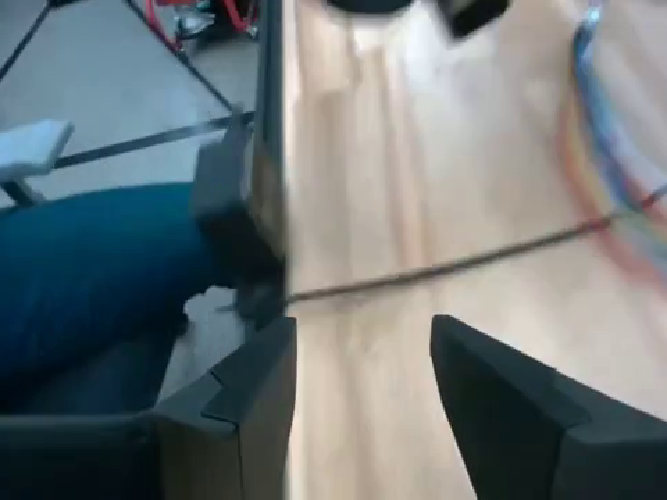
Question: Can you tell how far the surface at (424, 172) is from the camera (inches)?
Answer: From the viewpoint of this photo, the surface at (424, 172) is 9.0 in away.

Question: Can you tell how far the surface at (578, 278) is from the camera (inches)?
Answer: From the viewpoint of this photo, the surface at (578, 278) is 6.9 in away.

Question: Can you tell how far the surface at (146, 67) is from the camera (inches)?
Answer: From the viewpoint of this photo, the surface at (146, 67) is 82.9 in away.

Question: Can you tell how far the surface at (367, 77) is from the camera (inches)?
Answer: From the viewpoint of this photo, the surface at (367, 77) is 11.4 in away.

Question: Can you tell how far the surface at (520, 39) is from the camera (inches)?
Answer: From the viewpoint of this photo, the surface at (520, 39) is 10.9 in away.

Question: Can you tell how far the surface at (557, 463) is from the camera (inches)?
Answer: From the viewpoint of this photo, the surface at (557, 463) is 2.3 in away.

